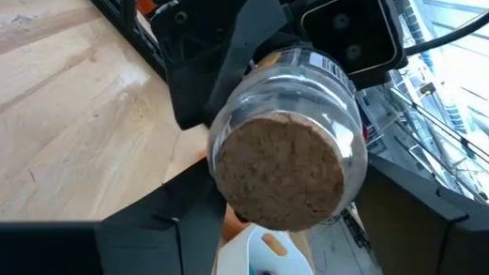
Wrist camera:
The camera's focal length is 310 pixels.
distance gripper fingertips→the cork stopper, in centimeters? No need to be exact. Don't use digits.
four centimetres
